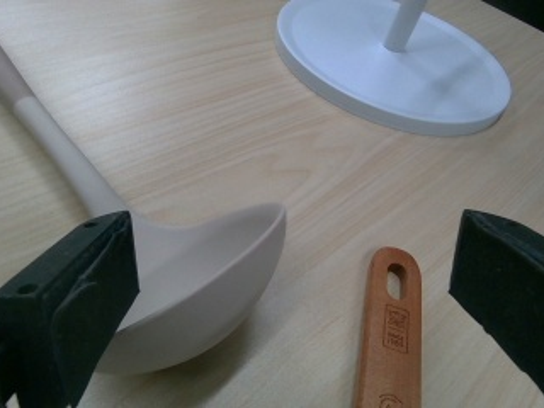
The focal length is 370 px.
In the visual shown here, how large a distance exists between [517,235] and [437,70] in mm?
280

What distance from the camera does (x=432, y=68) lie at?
12.42 inches

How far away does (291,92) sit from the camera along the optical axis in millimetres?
272

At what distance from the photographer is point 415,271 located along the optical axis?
0.602ft

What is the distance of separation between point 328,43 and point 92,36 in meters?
0.185

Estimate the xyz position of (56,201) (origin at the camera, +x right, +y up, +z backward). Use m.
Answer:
(-0.105, 0.001, -0.176)

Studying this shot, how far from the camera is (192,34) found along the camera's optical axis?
296 millimetres

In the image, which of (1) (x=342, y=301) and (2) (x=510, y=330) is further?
(1) (x=342, y=301)

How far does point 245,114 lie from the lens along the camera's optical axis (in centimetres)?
24.6

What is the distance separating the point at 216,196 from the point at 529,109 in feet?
0.965

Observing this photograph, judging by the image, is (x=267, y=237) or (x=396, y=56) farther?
(x=396, y=56)

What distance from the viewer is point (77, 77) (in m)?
0.236

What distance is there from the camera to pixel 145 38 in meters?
0.280

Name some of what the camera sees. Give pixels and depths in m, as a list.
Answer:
- orange spatula [386,332]: 0.159 m
- beige ladle [179,274]: 0.163 m

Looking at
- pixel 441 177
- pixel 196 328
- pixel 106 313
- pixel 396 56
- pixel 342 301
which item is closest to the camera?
pixel 106 313

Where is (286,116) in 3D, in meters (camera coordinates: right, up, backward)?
(0.010, 0.060, -0.253)

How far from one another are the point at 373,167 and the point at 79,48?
22.0cm

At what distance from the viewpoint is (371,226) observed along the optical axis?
0.206m
